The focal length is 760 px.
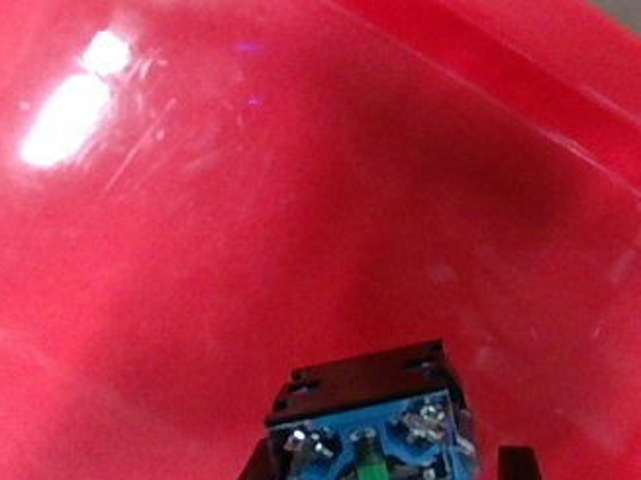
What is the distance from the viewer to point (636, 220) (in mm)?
174

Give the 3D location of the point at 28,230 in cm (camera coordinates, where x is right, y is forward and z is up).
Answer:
(-5.9, 16.8, 0.2)

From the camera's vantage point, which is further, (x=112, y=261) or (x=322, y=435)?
(x=112, y=261)

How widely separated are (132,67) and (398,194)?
61 mm

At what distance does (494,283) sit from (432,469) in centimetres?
5.6

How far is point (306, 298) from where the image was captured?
0.175 meters

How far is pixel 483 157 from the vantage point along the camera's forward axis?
0.168 metres

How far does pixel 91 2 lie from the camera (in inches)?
6.13

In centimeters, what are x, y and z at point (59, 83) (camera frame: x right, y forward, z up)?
(-5.1, 16.0, 3.2)

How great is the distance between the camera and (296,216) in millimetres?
170

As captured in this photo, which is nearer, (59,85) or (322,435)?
(322,435)

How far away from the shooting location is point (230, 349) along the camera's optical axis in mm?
178

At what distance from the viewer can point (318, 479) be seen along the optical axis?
0.447ft

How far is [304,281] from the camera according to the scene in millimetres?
174

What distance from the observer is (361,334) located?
178 millimetres

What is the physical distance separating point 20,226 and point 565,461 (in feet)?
0.458

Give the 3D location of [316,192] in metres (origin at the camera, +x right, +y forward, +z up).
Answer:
(0.000, 0.168, 0.010)

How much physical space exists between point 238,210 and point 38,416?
63 mm

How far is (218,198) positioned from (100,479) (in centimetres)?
7.0

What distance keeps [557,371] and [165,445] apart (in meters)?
0.094

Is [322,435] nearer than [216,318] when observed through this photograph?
Yes
